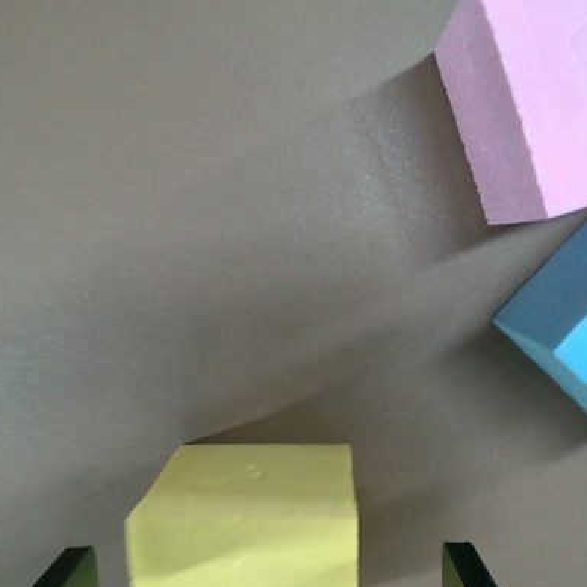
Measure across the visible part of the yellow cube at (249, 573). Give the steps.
Real size ≈ 6.0 cm
Edges: (130, 573), (356, 573)
Size in pixels = 356 - 130 = 226 px
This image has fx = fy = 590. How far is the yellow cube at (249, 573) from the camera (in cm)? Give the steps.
Distance from the camera = focal length × real size / size in pixels = 590 × 6.0 / 226 = 15.7 cm
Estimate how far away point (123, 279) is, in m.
0.205
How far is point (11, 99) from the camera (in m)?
0.196
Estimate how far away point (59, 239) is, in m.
0.203
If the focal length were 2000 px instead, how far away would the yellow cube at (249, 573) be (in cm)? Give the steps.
Distance from the camera = focal length × real size / size in pixels = 2000 × 6.0 / 226 = 53.1 cm
